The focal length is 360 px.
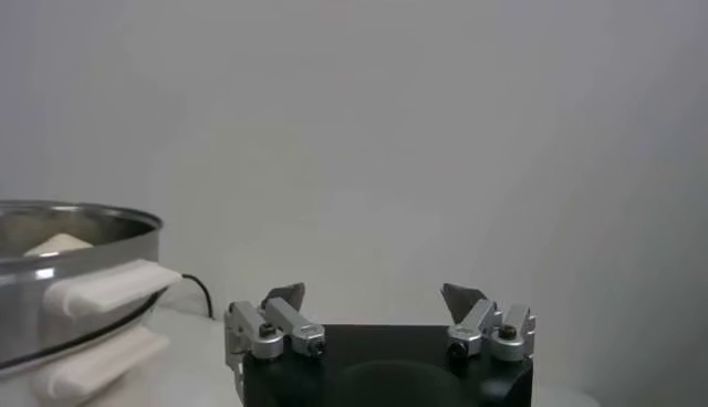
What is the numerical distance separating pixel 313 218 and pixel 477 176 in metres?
0.269

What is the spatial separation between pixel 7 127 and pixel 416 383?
983 mm

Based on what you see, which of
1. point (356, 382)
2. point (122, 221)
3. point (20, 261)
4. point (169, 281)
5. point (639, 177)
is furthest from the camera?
point (639, 177)

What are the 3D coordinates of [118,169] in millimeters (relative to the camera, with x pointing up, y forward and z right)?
(67, 684, -455)

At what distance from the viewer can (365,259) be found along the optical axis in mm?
592

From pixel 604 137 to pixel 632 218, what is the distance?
0.391 ft

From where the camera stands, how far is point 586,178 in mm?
509

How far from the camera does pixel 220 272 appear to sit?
0.653 meters

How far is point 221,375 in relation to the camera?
492 mm

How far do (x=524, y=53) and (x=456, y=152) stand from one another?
0.544 feet

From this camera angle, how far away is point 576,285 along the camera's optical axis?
526mm

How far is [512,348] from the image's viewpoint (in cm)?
14.3

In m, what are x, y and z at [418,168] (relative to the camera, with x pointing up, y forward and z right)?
(0.056, 0.560, 0.094)

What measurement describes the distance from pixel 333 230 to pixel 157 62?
44.2 centimetres

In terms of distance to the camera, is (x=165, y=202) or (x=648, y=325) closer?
(x=648, y=325)

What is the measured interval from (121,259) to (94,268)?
0.025 metres

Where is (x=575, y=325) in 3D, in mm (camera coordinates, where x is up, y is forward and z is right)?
(-179, 532, 322)

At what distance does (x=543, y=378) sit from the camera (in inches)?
21.60

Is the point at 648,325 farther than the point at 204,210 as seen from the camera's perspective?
No

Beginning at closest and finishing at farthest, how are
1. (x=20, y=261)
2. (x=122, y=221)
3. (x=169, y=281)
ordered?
(x=20, y=261) → (x=169, y=281) → (x=122, y=221)

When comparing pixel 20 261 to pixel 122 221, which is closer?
pixel 20 261

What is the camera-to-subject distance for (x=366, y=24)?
22.12 inches

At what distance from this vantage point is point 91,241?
0.431 m
